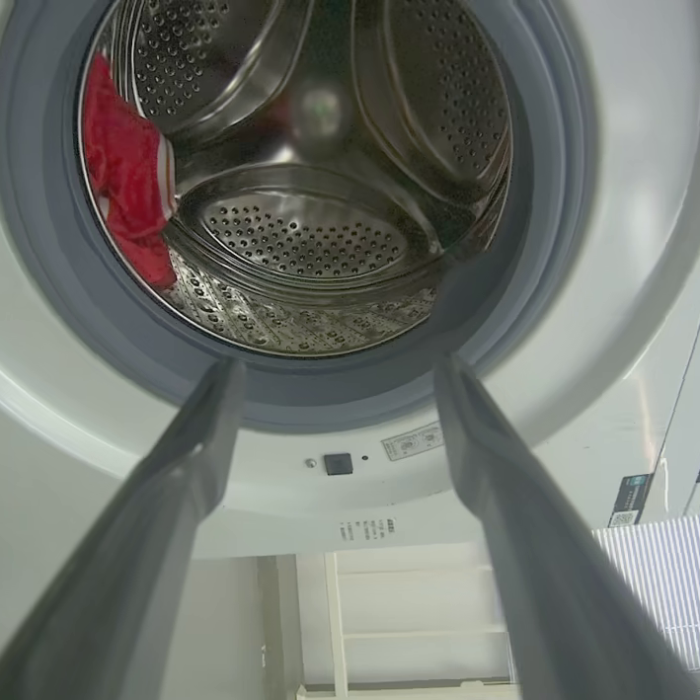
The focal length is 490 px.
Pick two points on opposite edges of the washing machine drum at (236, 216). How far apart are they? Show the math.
Physical span ≈ 34.1 cm
Edges: (6, 216), (582, 216)
Apparent span = 582 − 6 = 576 px
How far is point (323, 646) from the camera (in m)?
2.038
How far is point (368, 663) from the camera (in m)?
2.099
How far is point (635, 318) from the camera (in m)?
0.313
